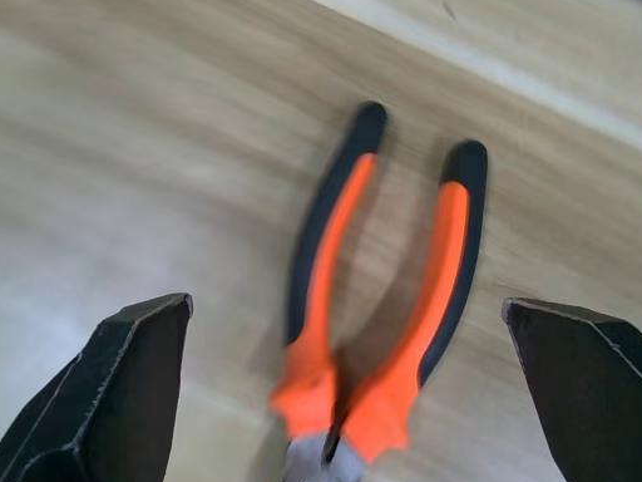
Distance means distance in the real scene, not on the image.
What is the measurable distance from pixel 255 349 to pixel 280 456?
0.034 metres

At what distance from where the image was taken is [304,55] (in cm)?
18.1

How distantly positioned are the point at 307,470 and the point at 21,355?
98 millimetres

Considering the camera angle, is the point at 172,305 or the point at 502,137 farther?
the point at 502,137

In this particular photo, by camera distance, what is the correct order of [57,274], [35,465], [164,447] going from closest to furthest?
[35,465], [164,447], [57,274]

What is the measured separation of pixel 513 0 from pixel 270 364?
16.3 centimetres

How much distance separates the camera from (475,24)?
18.8 cm

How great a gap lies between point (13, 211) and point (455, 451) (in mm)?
167

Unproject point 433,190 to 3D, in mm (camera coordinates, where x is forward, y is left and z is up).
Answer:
(175, -39, 18)

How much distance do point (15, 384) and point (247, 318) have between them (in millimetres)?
77

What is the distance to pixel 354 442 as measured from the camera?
0.478 ft

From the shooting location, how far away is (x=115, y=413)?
6.5 centimetres

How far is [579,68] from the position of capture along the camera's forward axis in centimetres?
18.9

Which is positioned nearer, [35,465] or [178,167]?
[35,465]

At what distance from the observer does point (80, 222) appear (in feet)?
0.535

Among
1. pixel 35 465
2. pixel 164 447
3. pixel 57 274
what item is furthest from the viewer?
pixel 57 274

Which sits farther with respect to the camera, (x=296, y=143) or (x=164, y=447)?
(x=296, y=143)

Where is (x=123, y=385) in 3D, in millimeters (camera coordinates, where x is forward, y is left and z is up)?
(68, 28, -20)

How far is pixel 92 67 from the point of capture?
0.173m

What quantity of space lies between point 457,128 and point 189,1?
107mm

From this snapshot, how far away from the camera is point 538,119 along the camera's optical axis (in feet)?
0.603

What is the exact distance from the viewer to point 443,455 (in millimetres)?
160

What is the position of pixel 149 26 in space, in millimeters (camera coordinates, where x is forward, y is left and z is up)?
(177, 61, 77)
